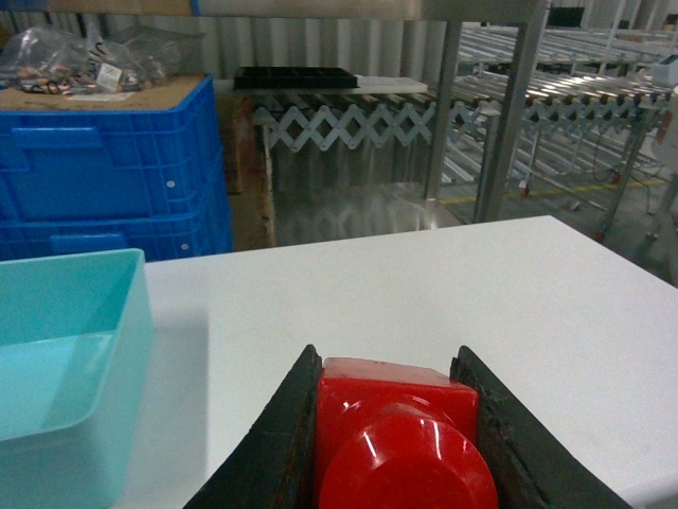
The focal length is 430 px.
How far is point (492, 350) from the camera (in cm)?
49.8
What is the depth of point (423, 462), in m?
0.063
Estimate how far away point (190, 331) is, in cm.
50.1
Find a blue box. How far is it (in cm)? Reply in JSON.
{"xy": [76, 326], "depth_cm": 47.4}
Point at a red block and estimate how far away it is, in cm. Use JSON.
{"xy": [396, 424], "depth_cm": 6.7}
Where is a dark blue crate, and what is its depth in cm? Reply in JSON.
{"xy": [71, 164], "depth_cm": 60.2}
